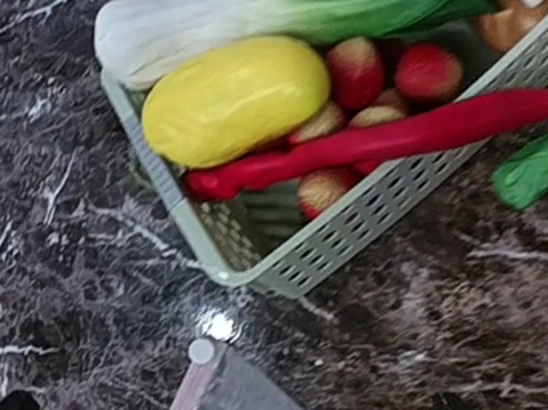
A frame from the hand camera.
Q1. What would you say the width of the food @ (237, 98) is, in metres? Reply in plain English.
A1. To fit around the food @ (237, 98), the fingers should spread 0.055 m.

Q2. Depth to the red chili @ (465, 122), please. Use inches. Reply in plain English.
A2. The depth of the red chili @ (465, 122) is 9.0 in.

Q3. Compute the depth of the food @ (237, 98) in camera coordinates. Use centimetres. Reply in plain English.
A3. From the lens, the food @ (237, 98) is about 27.0 cm away.

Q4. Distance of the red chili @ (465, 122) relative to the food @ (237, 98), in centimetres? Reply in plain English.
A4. The distance from the food @ (237, 98) to the red chili @ (465, 122) is 11.0 cm.

